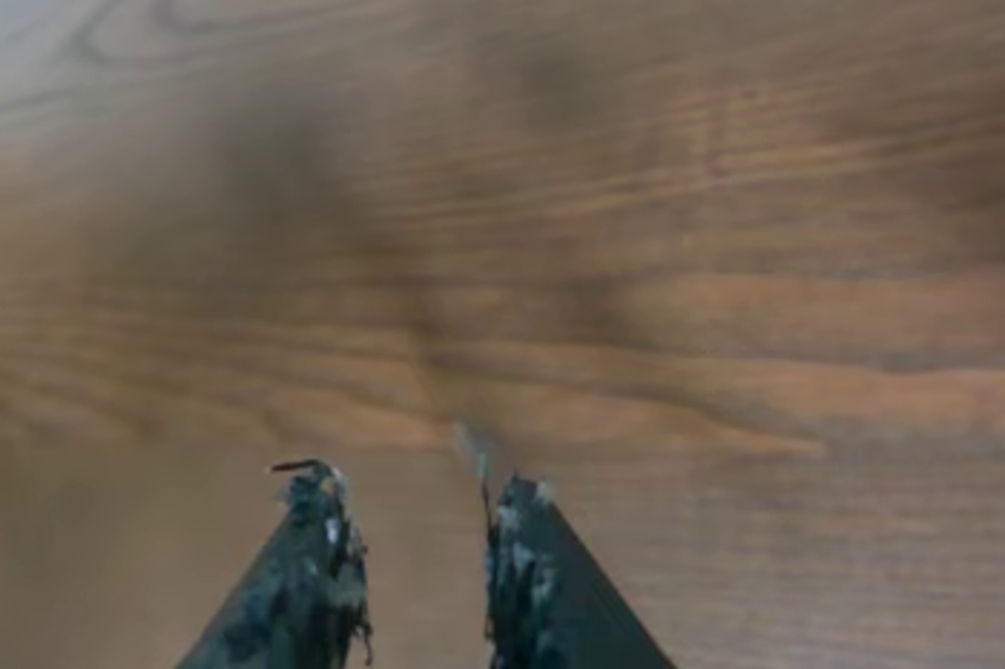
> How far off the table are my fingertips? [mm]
177 millimetres
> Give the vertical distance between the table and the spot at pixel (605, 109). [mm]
0 millimetres
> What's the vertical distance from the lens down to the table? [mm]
257 millimetres
